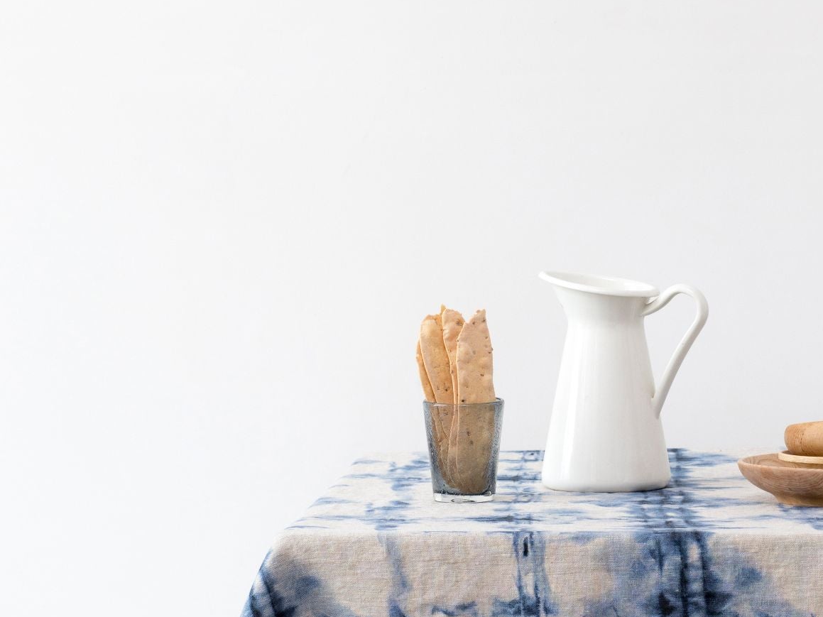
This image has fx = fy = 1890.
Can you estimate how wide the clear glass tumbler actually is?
0.07 meters or so.
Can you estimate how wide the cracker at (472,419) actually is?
0.04 meters or so.
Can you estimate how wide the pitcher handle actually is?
0.06 meters or so.
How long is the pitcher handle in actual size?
I'd put the pitcher handle at 0.14 meters.
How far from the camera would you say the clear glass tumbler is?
The clear glass tumbler sits about 1.88 meters away.
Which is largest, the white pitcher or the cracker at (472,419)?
Looks like the white pitcher.
